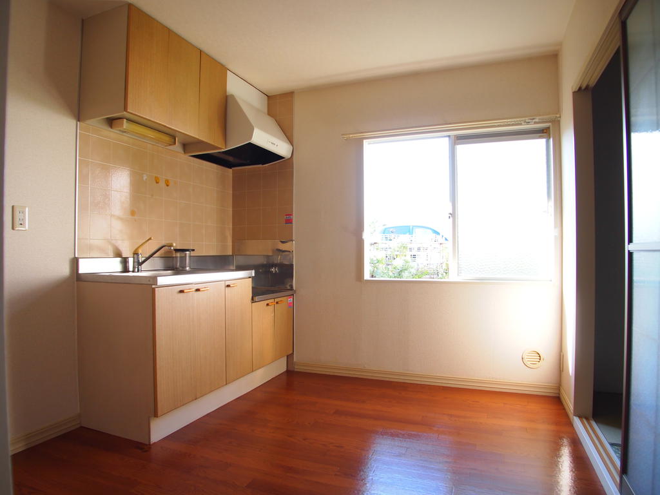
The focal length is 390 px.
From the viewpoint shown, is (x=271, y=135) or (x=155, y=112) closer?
(x=155, y=112)

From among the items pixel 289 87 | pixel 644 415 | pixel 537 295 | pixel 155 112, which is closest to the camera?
pixel 644 415

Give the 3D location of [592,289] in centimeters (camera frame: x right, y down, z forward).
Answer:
(162, 26, 240)

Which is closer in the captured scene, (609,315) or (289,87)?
(609,315)

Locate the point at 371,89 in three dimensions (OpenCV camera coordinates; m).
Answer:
(0.37, -1.40, 3.46)

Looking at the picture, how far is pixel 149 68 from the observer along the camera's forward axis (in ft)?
8.20

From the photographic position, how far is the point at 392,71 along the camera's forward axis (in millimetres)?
3311

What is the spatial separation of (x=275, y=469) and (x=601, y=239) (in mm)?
2794

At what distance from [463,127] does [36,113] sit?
2937 millimetres

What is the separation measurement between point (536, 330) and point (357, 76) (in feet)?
8.37

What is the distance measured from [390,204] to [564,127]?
141 cm

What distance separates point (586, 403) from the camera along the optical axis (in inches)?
94.8

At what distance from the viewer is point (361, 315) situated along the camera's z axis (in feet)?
11.3

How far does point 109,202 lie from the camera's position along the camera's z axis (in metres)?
2.61

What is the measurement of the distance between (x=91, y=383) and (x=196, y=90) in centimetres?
211

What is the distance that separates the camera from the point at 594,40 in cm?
195

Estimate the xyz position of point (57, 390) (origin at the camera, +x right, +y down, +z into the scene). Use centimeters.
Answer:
(-161, 85, 231)

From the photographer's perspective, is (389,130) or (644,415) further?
(389,130)

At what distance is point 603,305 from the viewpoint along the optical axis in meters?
2.92

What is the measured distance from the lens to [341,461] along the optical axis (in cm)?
204

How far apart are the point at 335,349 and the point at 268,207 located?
4.84 ft

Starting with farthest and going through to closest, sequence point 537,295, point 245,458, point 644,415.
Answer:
point 537,295
point 245,458
point 644,415

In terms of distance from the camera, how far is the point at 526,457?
2.07 meters
